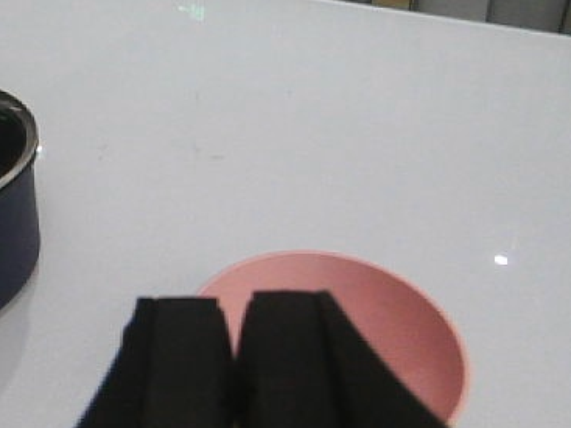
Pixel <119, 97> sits 26.2 inches from the camera.
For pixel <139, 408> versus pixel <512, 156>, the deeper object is pixel <512, 156>.
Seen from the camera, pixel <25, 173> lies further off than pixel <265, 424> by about 12.7 inches.
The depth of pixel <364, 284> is 16.0 inches.
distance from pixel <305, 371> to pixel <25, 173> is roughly 13.7 inches
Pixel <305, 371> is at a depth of 3.8 inches.
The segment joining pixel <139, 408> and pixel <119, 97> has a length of 24.0 inches.
